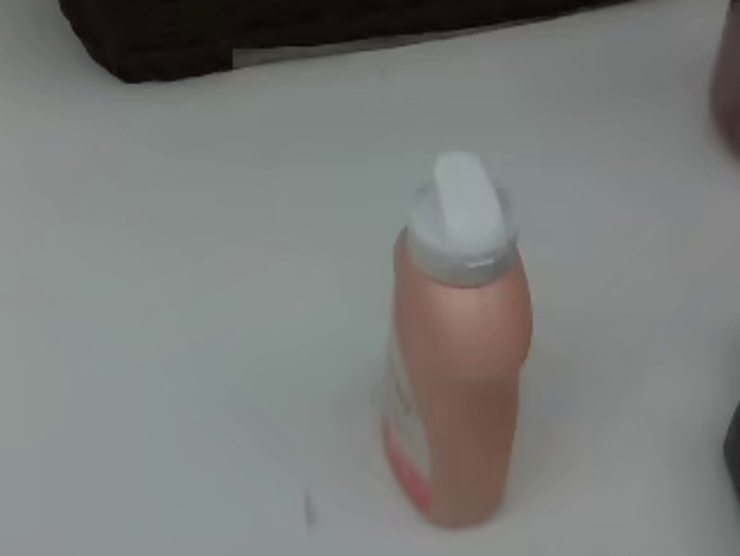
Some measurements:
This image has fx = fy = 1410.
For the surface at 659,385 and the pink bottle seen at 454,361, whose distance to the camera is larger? The surface at 659,385
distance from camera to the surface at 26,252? Approximately 0.485 m
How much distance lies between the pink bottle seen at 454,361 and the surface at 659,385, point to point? Approximately 0.119 m
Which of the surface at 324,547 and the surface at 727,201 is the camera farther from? The surface at 727,201
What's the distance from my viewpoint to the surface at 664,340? Approximately 0.464 m
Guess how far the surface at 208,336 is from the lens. Approximately 0.463 m
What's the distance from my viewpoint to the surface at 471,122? Approximately 0.527 m
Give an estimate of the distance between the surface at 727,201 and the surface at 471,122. Approximately 0.095 m
